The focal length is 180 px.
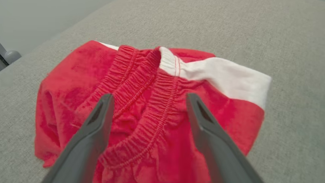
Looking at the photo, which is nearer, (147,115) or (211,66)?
(147,115)

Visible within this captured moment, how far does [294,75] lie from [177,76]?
0.606 ft

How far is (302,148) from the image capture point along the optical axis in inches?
7.02

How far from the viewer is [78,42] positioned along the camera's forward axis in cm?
28.7

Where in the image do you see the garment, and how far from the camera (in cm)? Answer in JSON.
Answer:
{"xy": [73, 92], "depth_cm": 14.3}

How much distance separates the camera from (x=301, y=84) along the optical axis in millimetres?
225

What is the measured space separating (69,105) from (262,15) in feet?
1.098

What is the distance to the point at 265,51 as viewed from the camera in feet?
0.835

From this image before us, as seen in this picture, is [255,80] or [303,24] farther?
[303,24]

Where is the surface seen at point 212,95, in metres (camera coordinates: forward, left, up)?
(0.148, -0.040, -0.003)

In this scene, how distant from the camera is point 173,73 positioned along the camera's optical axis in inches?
5.26

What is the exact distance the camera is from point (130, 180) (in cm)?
12.0

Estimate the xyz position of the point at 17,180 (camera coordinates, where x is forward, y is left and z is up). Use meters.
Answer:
(0.159, 0.133, -0.082)

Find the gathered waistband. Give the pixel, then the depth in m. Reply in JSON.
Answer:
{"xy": [140, 122], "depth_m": 0.125}

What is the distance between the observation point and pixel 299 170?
0.546 feet

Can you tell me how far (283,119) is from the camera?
19.4 cm

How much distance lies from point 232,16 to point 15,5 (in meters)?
0.534

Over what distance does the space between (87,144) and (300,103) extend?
23.1cm

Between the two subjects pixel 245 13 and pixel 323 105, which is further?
pixel 245 13
